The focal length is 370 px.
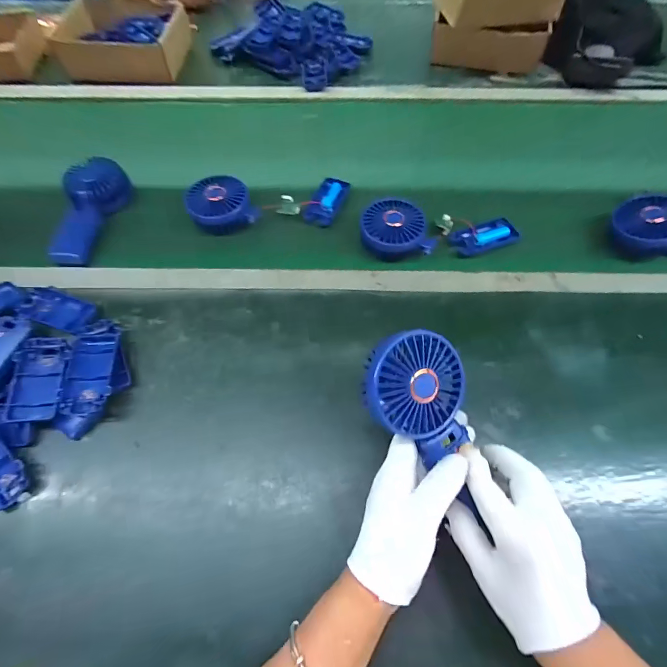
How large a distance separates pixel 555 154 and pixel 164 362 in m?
0.773

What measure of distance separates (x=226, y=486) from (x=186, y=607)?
0.104 m

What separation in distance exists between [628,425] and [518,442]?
4.75 inches

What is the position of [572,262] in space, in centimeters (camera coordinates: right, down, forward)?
(40.3, -12.0, 62.7)

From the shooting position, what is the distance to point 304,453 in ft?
1.293

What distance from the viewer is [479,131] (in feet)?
2.379

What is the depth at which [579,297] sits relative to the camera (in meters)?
0.475

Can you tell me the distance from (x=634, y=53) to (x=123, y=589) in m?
1.149

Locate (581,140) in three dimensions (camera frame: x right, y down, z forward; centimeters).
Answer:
(47.0, -36.7, 70.9)

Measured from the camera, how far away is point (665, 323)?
47.8 centimetres

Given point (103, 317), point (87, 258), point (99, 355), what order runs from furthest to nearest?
point (87, 258), point (103, 317), point (99, 355)

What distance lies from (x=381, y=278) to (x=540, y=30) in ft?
1.857

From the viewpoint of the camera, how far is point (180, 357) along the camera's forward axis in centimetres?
43.9

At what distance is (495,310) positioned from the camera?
454 mm

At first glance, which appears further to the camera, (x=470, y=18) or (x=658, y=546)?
(x=470, y=18)

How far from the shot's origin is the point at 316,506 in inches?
14.68

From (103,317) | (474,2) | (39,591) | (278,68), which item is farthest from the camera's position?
(278,68)

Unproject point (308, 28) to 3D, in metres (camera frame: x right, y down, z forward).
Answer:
(-0.052, -0.630, 0.777)

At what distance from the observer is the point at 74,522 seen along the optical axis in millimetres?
367

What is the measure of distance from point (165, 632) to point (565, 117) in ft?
3.085

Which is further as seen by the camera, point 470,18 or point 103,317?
point 470,18

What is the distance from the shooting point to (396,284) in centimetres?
49.4

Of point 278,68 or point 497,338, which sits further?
point 278,68
